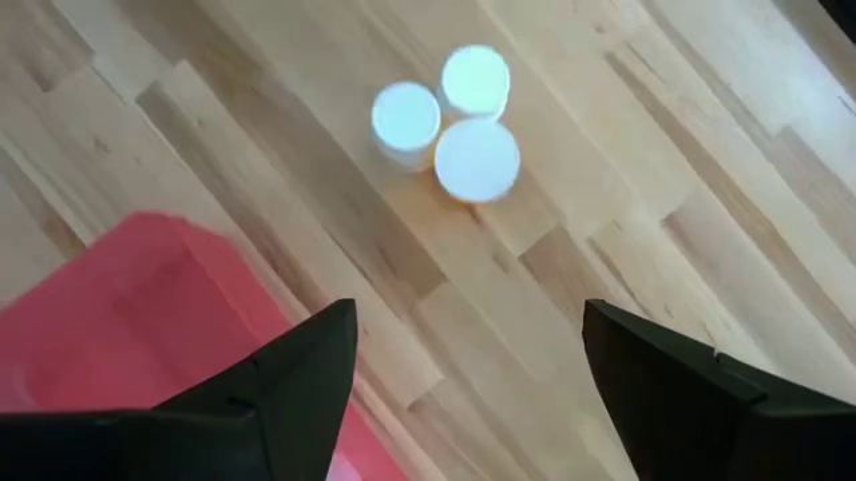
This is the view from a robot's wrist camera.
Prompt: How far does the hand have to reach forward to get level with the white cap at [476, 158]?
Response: About 13.3 cm.

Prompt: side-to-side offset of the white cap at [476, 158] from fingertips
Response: Right: 1.1 cm.

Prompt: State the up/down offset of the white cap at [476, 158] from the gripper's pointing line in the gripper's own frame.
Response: Up: 1.6 cm.

